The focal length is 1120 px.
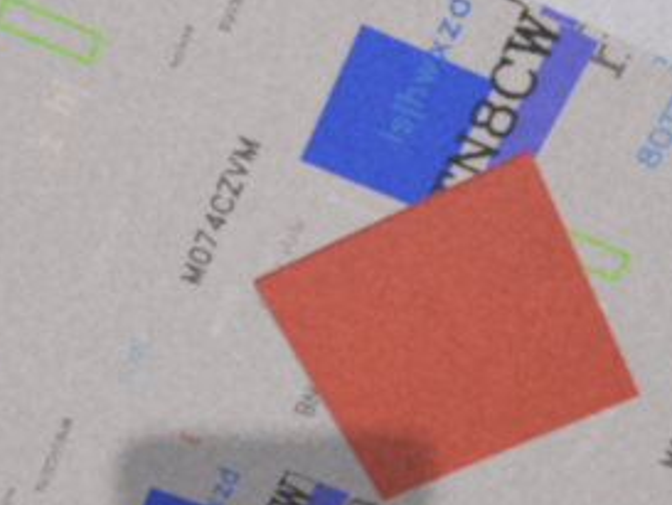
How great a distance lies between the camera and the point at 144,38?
17.6cm

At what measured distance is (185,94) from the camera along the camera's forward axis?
180 mm

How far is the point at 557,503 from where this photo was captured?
0.21m

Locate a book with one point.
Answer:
(247, 129)

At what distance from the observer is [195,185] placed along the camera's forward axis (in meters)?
0.19

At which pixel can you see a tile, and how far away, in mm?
(451, 328), 195 mm
